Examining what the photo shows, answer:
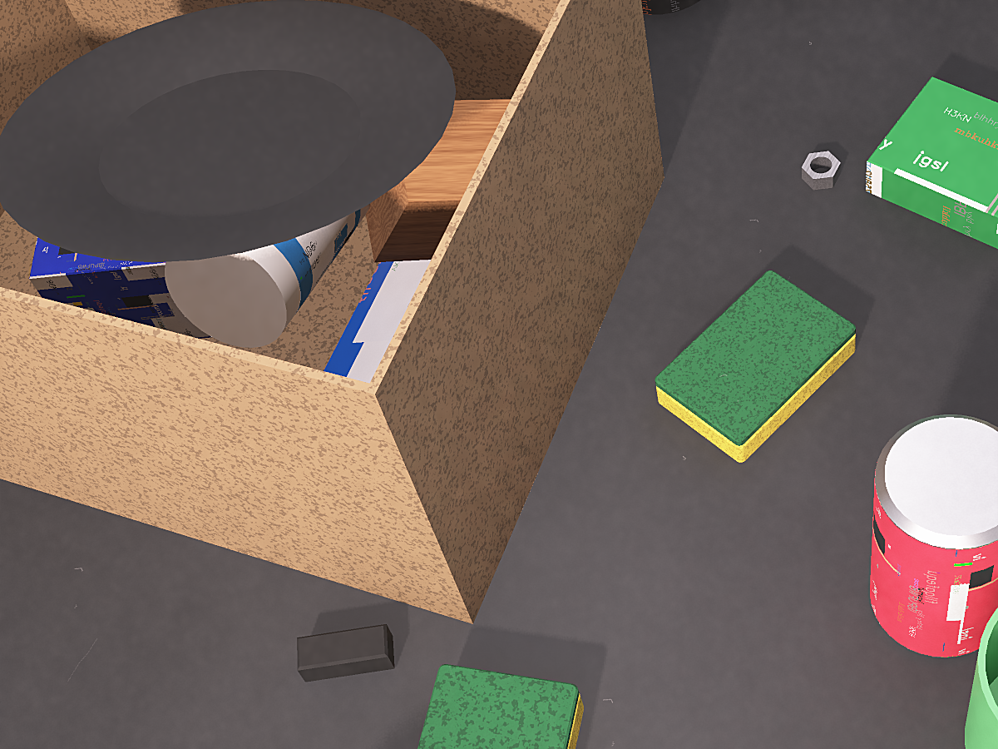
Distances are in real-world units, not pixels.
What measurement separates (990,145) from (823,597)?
0.919 ft

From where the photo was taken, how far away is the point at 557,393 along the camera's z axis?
888 mm

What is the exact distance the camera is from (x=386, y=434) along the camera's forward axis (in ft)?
2.272

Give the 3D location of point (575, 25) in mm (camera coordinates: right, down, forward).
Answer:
(36, -164, 782)

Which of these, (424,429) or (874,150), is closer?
(424,429)

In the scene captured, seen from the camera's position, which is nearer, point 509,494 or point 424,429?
point 424,429

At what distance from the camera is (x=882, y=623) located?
0.800m

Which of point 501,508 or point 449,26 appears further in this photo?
point 449,26

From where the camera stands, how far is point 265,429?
0.738m

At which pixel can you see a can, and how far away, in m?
(936, 534), 0.699 m

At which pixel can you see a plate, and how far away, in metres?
(224, 131), 0.836 metres

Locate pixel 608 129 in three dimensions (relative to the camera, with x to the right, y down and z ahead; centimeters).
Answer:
(5.7, -12.7, 86.4)

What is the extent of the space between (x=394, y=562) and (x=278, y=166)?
201 millimetres

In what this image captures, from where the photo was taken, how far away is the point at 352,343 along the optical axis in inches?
35.54

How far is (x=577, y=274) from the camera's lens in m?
0.872

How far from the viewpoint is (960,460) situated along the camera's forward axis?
28.15 inches

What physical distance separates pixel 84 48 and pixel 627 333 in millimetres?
425

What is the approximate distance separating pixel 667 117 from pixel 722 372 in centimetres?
20.4

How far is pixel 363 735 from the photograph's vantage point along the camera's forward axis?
2.702 ft
